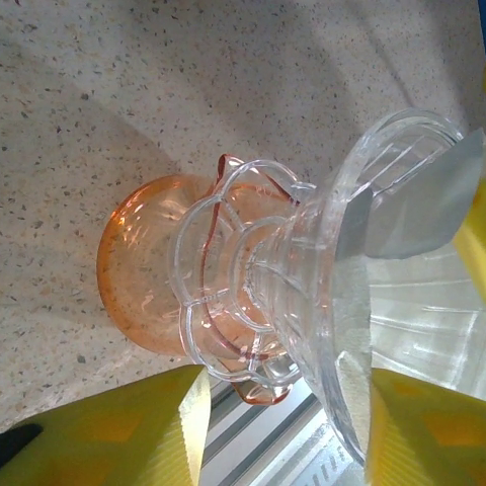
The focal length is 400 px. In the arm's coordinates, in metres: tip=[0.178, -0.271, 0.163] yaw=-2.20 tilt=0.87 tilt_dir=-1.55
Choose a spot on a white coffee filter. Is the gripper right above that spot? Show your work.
White coffee filter: at (430, 324)
Going straight down, the gripper lands at: (283, 387)
Error right in the picture ≈ 0.072 m
Error up in the picture ≈ 0.006 m
Picture right, in the arm's axes = (cos(yaw), sin(yaw)) = (cos(-2.20), sin(-2.20)) = (-0.589, -0.808)
Picture up, in the arm's axes = (-sin(yaw), cos(yaw)) = (0.808, -0.589)
Move = error right × picture right + error up × picture up = 0.072 × (-0.589, -0.808) + 0.006 × (0.808, -0.589) = (-0.038, -0.062) m
New position = tip + move = (0.178, -0.271) + (-0.038, -0.062) = (0.140, -0.333) m
Length of the move = √((-0.038)² + (-0.062)²) = 0.073 m
Lined up (within 0.02 m)? 0.073 ≥ 0.02, so no
